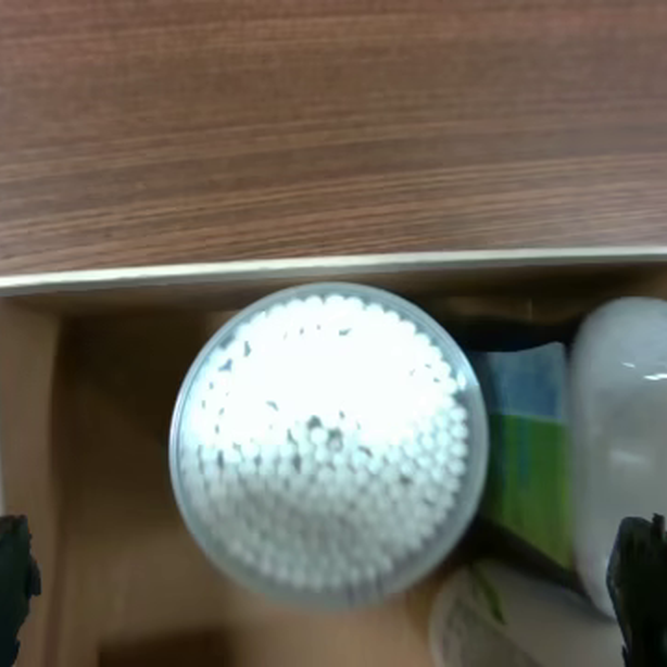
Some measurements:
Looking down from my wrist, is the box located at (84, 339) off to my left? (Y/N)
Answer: Y
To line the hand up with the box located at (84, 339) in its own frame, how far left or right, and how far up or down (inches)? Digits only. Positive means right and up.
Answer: (-3.4, -0.9)
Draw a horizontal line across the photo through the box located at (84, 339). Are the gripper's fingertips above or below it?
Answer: below
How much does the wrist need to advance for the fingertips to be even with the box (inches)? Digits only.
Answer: 4.8
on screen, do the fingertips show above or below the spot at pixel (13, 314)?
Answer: below
